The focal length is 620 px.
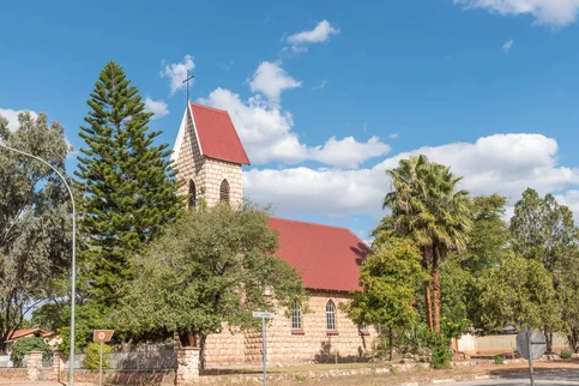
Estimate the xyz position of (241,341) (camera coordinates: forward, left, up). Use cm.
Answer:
(3589, 280, -864)

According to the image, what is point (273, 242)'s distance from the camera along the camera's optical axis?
26322 mm

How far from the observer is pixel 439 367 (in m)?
30.1

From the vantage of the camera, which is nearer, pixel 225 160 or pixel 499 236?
pixel 225 160

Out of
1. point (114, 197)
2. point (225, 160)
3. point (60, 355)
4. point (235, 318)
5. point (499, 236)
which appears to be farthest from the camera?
point (499, 236)

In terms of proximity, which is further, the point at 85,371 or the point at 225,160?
the point at 225,160

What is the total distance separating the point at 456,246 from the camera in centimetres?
3399

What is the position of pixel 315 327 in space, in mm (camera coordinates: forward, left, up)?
(38197, -1625, -8343)

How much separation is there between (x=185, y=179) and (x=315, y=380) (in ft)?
65.5

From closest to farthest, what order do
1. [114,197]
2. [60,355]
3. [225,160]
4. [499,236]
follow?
[60,355]
[114,197]
[225,160]
[499,236]

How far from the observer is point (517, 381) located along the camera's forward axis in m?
23.0

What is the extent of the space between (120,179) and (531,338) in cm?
2619

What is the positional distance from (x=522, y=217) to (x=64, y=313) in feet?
108

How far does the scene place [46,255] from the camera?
35.9m

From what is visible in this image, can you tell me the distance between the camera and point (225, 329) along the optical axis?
34.8 m

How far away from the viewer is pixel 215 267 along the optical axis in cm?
2451

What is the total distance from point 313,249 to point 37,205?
17.8 m

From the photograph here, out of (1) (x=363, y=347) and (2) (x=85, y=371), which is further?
(1) (x=363, y=347)

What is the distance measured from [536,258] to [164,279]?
30.8 meters

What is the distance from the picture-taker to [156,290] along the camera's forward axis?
75.9 feet

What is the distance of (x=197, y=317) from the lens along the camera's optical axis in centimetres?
2275

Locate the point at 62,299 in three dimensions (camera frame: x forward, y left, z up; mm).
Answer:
(52175, 19378, -9074)

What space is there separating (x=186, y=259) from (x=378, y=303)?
1210 centimetres
